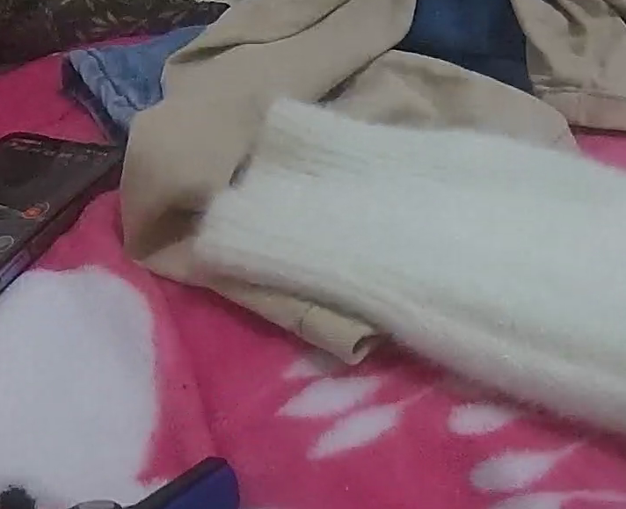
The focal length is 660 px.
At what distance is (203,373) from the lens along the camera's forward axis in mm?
176

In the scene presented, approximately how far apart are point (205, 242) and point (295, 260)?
0.032m

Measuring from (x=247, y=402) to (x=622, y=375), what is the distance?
3.81 inches

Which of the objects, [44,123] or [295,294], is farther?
[44,123]

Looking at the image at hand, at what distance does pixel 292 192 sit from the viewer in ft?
0.722

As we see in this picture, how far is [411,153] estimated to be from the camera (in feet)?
0.748

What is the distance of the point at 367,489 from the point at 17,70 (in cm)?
32.8

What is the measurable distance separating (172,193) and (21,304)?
6.4cm

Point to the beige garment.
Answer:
[358, 101]

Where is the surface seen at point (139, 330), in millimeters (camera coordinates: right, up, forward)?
(-52, -21, 190)

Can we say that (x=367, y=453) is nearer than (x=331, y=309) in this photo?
Yes

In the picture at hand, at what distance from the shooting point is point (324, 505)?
141 millimetres

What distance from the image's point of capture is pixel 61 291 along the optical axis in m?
0.207

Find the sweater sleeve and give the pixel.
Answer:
(622, 294)

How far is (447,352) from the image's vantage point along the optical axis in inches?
6.64

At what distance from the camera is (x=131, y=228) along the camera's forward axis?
8.72 inches

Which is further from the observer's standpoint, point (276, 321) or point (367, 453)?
point (276, 321)

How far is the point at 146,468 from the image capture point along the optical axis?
0.151 meters

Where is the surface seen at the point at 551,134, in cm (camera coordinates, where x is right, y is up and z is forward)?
(10.4, 5.5, 27.2)
